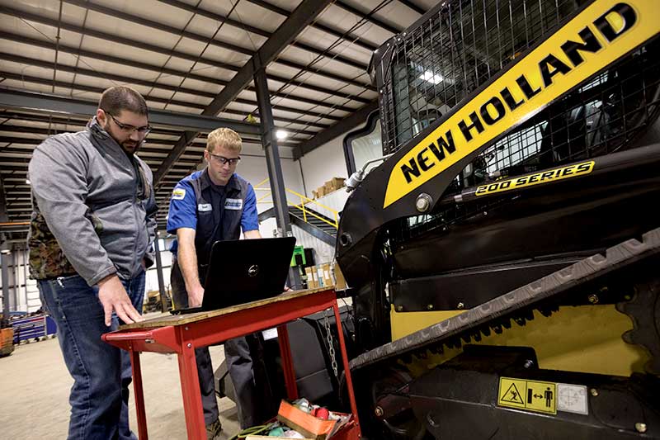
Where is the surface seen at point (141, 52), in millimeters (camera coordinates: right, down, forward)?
(-4227, -3756, 7973)

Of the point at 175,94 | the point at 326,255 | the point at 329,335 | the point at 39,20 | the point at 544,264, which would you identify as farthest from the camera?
the point at 326,255

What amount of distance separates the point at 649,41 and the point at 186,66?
9565 mm

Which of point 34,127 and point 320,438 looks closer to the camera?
point 320,438

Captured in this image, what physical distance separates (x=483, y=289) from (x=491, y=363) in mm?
270

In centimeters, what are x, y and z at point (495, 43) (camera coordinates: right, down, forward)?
(69, -74, 149)

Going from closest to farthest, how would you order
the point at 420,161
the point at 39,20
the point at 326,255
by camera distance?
the point at 420,161
the point at 39,20
the point at 326,255

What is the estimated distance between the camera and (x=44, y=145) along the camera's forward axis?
5.18 ft

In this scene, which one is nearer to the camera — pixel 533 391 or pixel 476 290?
pixel 533 391

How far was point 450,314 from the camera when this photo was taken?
58.6 inches

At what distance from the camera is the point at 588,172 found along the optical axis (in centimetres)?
109

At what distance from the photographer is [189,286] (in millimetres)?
2102

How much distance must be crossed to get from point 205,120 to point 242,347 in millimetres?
7839

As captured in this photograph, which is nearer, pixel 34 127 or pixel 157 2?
pixel 157 2

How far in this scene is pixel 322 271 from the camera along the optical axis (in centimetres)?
1106

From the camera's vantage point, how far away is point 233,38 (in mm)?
8148

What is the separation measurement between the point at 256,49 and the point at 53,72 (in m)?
4.61

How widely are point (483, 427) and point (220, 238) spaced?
192 centimetres

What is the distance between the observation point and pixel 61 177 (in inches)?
58.8

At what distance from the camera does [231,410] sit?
8.90 feet

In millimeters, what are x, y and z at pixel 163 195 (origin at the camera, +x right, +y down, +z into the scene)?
(-7920, -1179, 16938)

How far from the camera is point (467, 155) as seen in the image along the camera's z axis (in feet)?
4.50

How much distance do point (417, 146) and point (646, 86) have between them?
0.74 meters
